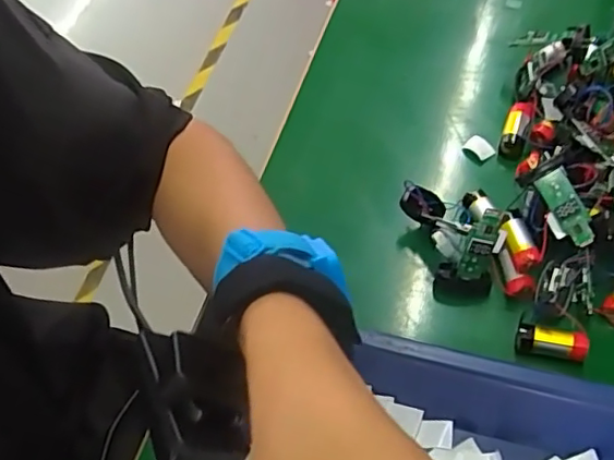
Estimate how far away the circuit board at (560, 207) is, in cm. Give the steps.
Edges: (545, 172), (587, 247)
Actual size ≈ 4.7 cm
Size in the image = sqrt((587 - 545)^2 + (247 - 172)^2) = 86 px
Focal length ≈ 630 px
Distance = focal length * actual size / size in the image = 630 * 4.7 / 86 = 34.4 cm
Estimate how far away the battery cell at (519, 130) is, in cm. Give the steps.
Edges: (525, 101), (507, 159)
Actual size ≈ 4.0 cm
Size in the image = sqrt((525 - 507)^2 + (159 - 101)^2) = 61 px
Distance = focal length * actual size / size in the image = 630 * 4.0 / 61 = 41.3 cm
